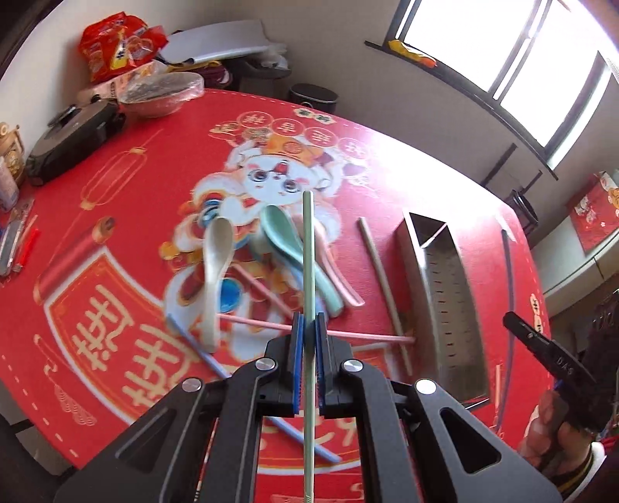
> Estimate the distance from the camera to the spot at pixel (193, 362). Answer in a sentence.
The camera is separated from the spot at pixel (193, 362) by 19.4 centimeters.
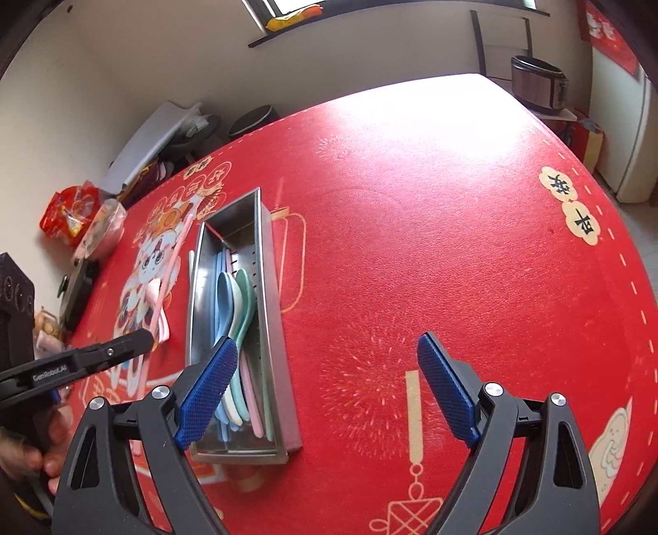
> Estimate the distance from the camera to the spot at pixel (175, 283). Answer in a sentence.
The camera is separated from the spot at pixel (175, 283) by 33.2 centimeters.
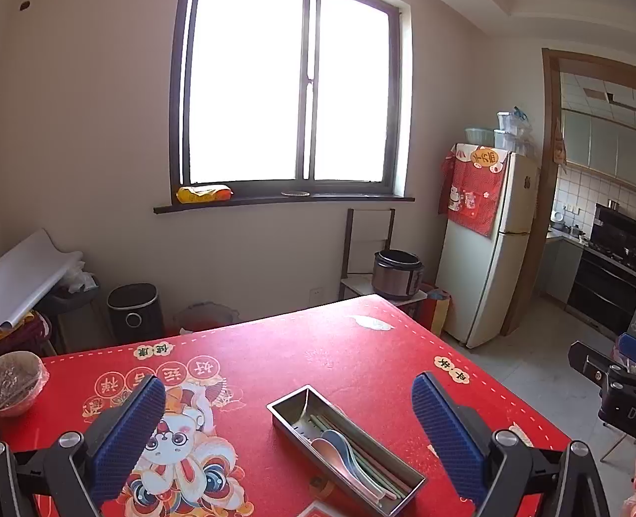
> Estimate the distance from the camera to the spot at pixel (470, 309). Answer in a sentence.
The camera is separated from the spot at pixel (470, 309) by 189.9 centimeters.
